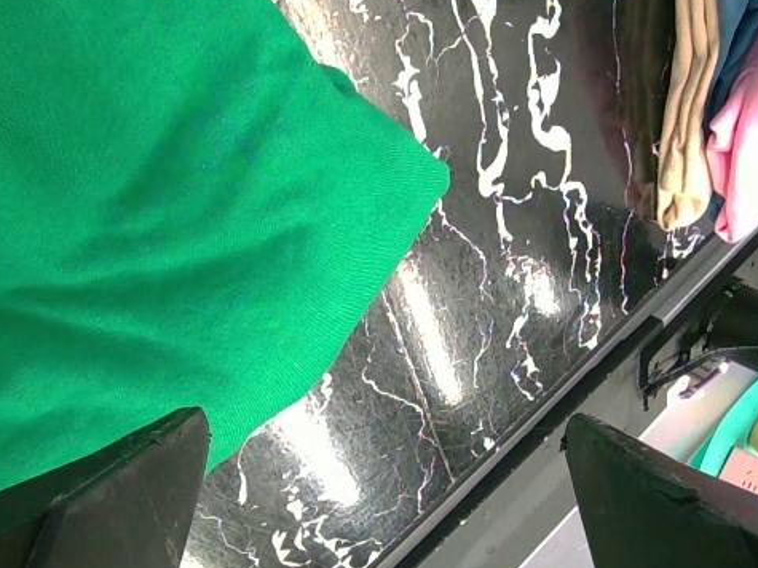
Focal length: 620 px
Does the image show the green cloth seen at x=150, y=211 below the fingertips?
no
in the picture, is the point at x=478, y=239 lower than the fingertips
no
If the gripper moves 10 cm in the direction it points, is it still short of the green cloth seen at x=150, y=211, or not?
no
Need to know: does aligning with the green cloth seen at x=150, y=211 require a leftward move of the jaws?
yes
